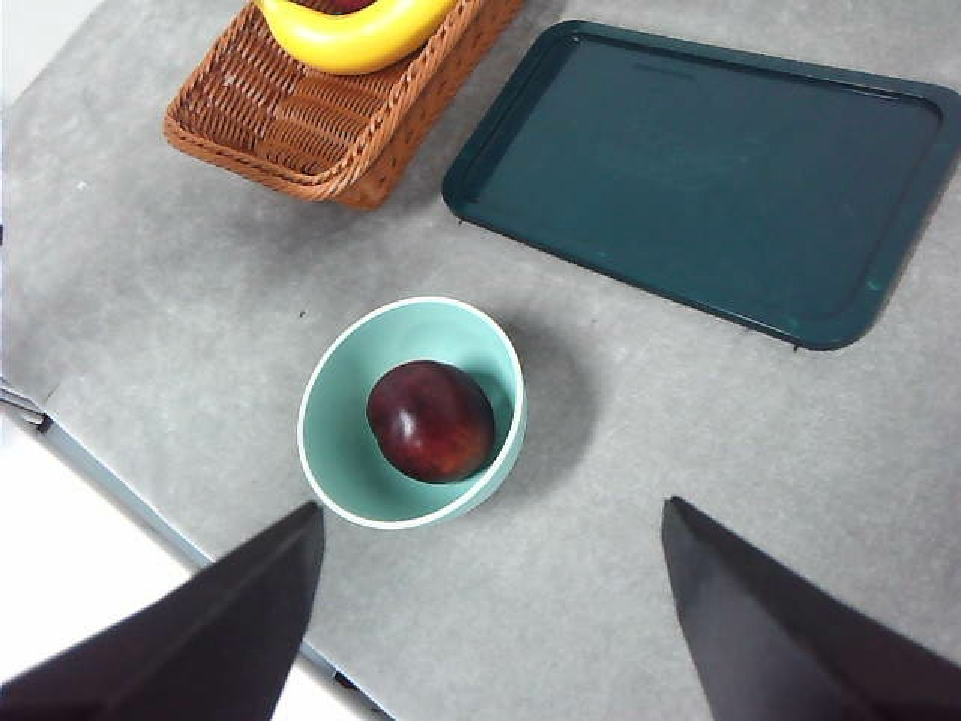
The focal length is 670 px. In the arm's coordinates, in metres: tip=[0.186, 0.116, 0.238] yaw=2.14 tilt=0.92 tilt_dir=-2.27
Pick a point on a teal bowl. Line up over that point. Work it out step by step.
Teal bowl: at (352, 476)
Going straight down, the gripper lands at: (667, 644)
Gap right in the image ≈ -0.142 m
Gap up in the image ≈ 0.078 m
Image right, in the arm's axes = (cos(yaw), sin(yaw)) = (cos(2.14), sin(2.14)) = (-0.539, 0.842)
Image up, in the arm's axes = (-sin(yaw), cos(yaw)) = (-0.842, -0.539)
Move = gap right × image right + gap up × image up = -0.142 × (-0.539, 0.842) + 0.078 × (-0.842, -0.539) = (0.011, -0.162) m
Goal = tip + move = (0.186, 0.116) + (0.011, -0.162) = (0.197, -0.046) m
Length of the move = √(0.011² + (-0.162)²) = 0.162 m
Lined up already (within 0.02 m)? 0.162 ≥ 0.02, so no
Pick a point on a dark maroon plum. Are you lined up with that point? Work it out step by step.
Dark maroon plum: at (428, 412)
Going straight down, the gripper lands at: (667, 644)
Gap right in the image ≈ -0.091 m
Gap up in the image ≈ 0.099 m
Image right, in the arm's axes = (cos(yaw), sin(yaw)) = (cos(2.14), sin(2.14)) = (-0.539, 0.842)
Image up, in the arm's axes = (-sin(yaw), cos(yaw)) = (-0.842, -0.539)
Move = gap right × image right + gap up × image up = -0.091 × (-0.539, 0.842) + 0.099 × (-0.842, -0.539) = (-0.034, -0.130) m
Goal = tip + move = (0.186, 0.116) + (-0.034, -0.130) = (0.152, -0.014) m
Length of the move = √((-0.034)² + (-0.130)²) = 0.134 m
Lined up (within 0.02 m)? 0.134 ≥ 0.02, so no
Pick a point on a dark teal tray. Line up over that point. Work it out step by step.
Dark teal tray: at (756, 188)
Going straight down, the gripper lands at: (667, 644)
Gap right in the image ≈ 0.076 m
Gap up in the image ≈ 0.228 m
Image right, in the arm's axes = (cos(yaw), sin(yaw)) = (cos(2.14), sin(2.14)) = (-0.539, 0.842)
Image up, in the arm's axes = (-sin(yaw), cos(yaw)) = (-0.842, -0.539)
Move = gap right × image right + gap up × image up = 0.076 × (-0.539, 0.842) + 0.228 × (-0.842, -0.539) = (-0.233, -0.059) m
Goal = tip + move = (0.186, 0.116) + (-0.233, -0.059) = (-0.047, 0.057) m
Length of the move = √((-0.233)² + (-0.059)²) = 0.240 m
Lined up already (within 0.02 m)? 0.240 ≥ 0.02, so no
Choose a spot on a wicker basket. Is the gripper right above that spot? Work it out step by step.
Wicker basket: at (311, 134)
Going straight down, the gripper lands at: (667, 644)
Gap right in the image ≈ -0.214 m
Gap up in the image ≈ 0.352 m
Image right, in the arm's axes = (cos(yaw), sin(yaw)) = (cos(2.14), sin(2.14)) = (-0.539, 0.842)
Image up, in the arm's axes = (-sin(yaw), cos(yaw)) = (-0.842, -0.539)
Move = gap right × image right + gap up × image up = -0.214 × (-0.539, 0.842) + 0.352 × (-0.842, -0.539) = (-0.181, -0.370) m
Goal = tip + move = (0.186, 0.116) + (-0.181, -0.370) = (0.005, -0.254) m
Length of the move = √((-0.181)² + (-0.370)²) = 0.412 m
Lined up (within 0.02 m)? 0.412 ≥ 0.02, so no
